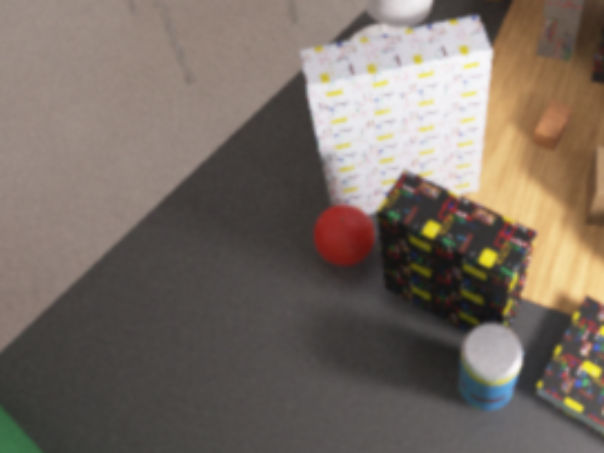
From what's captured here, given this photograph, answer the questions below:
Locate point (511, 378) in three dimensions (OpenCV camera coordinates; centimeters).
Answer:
(23.2, 16.5, 85.6)

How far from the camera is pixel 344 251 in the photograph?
100.9 cm

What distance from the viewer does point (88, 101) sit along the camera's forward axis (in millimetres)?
2343

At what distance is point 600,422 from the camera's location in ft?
2.92

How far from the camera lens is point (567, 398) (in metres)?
0.91

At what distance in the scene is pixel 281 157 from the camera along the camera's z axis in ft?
3.82

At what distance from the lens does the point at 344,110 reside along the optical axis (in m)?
0.88

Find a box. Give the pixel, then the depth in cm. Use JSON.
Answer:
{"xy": [400, 108], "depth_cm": 89.1}

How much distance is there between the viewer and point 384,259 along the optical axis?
3.143ft

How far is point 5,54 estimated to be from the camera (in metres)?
2.48
